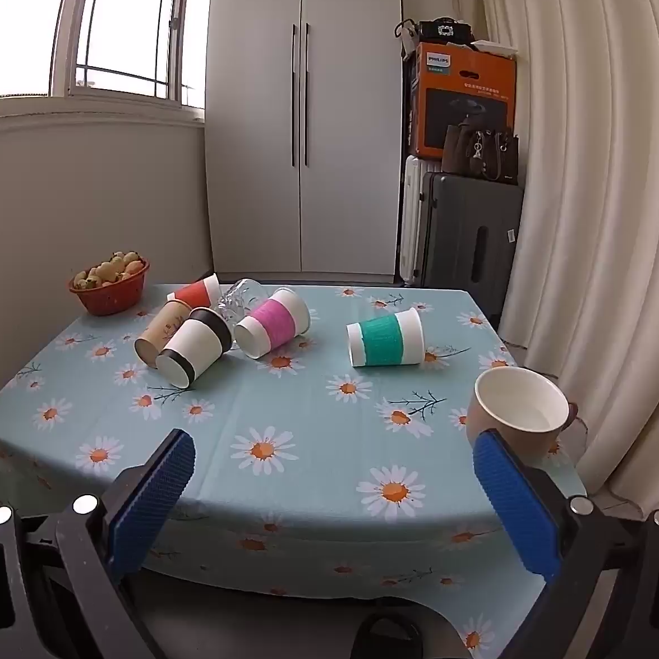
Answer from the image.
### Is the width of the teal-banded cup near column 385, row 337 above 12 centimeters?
no

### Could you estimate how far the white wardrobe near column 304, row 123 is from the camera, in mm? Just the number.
1434

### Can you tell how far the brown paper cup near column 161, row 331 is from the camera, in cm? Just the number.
42.5

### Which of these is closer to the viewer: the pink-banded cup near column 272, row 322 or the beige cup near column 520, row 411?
beige cup

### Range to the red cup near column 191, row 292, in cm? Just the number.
52.1

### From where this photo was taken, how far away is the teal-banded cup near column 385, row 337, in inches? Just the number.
16.3

